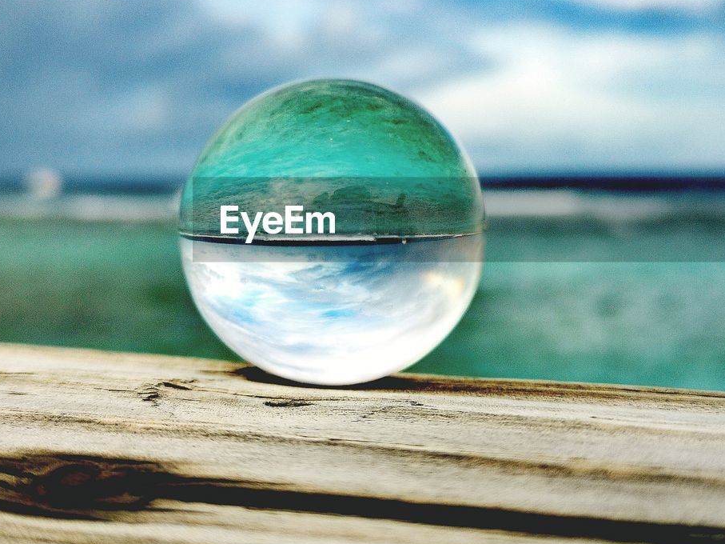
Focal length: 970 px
Edge to edge, the crystal ball spans 80mm.
